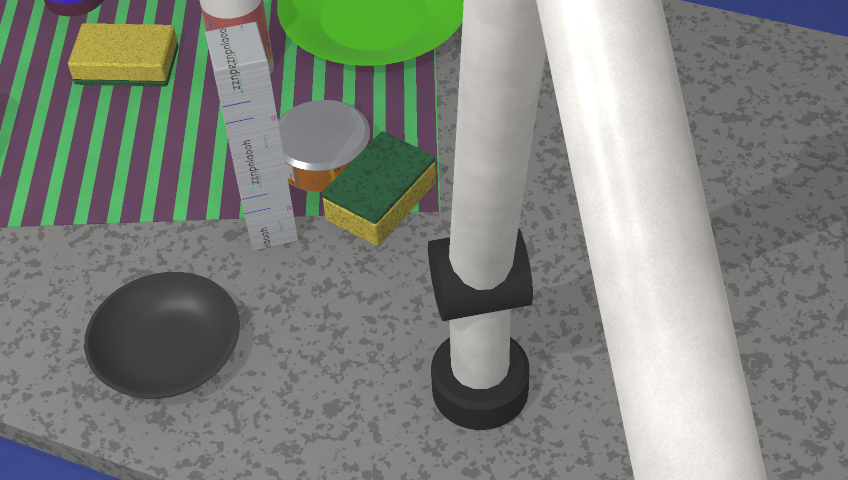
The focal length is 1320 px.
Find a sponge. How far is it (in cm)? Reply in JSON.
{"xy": [379, 187], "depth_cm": 108.7}
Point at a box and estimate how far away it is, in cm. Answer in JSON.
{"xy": [253, 133], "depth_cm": 99.4}
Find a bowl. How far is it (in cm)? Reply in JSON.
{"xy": [162, 335], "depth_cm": 103.7}
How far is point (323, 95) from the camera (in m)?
1.210
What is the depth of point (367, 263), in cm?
108.1
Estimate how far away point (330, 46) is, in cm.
123.9
